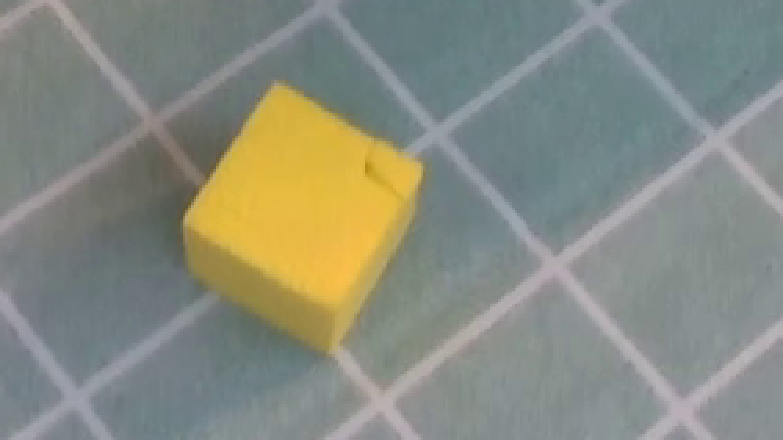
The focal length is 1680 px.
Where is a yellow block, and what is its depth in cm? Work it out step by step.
Position in the image: (297, 225)
Edge pixels: (247, 306), (353, 128)
Apparent size = √((353 - 247)² + (306 - 128)²) = 207 px
Physical size ≈ 4.4 cm
Depth = focal length · physical size / apparent size = 1680 · 4.4 / 207 = 35.7 cm
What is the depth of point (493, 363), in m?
0.362
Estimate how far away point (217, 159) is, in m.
0.379
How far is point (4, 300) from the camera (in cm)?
36.2
